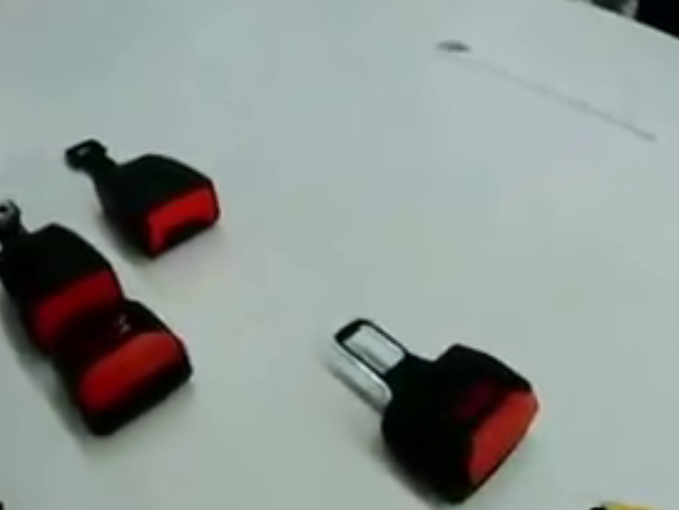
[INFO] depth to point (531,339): 25.4 cm
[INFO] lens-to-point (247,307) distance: 26.1 cm
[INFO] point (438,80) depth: 50.8 cm
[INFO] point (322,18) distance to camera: 67.3 cm
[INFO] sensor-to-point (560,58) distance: 61.4 cm
